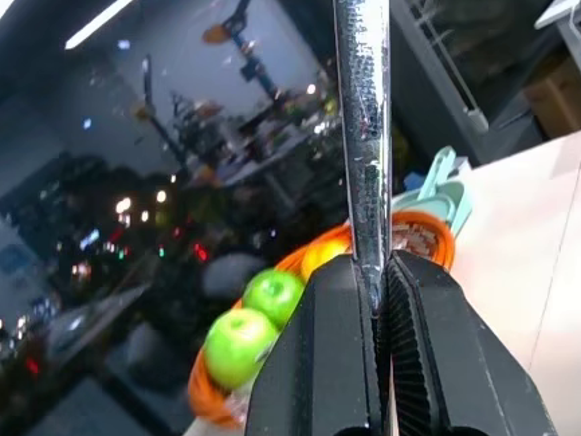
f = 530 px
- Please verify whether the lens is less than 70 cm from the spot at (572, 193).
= Yes
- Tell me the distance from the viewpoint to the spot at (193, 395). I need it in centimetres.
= 50.1
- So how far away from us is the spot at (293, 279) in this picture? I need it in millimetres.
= 548
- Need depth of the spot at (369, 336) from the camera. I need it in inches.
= 2.8
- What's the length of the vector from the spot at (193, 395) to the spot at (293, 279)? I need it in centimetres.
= 14.7
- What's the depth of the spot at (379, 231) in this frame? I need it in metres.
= 0.099
